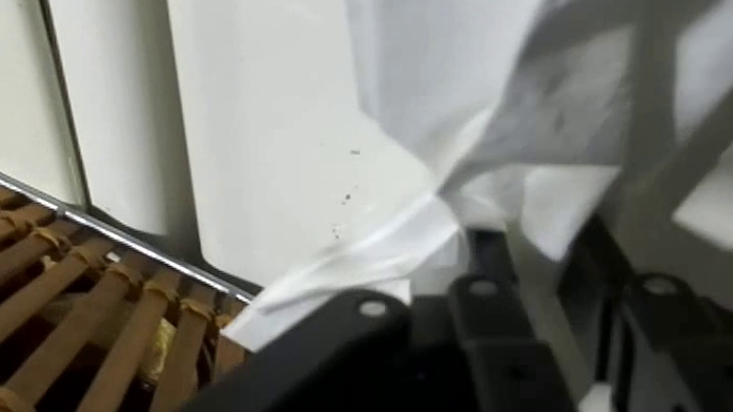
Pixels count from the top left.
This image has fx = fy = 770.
From the viewpoint of this shot, is pixel <64, 179> under 22 inches away? -> yes
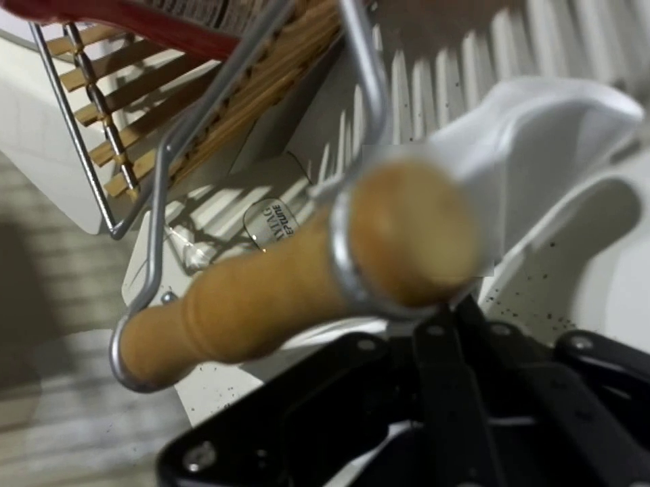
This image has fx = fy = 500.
From the viewpoint of this shot, is pixel <378, 235> under 4 inches away? -> yes
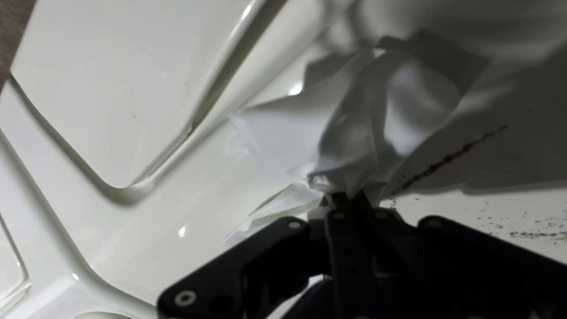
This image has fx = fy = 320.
From the viewpoint of this shot, is pixel <98, 162> under 16 inches away? -> yes
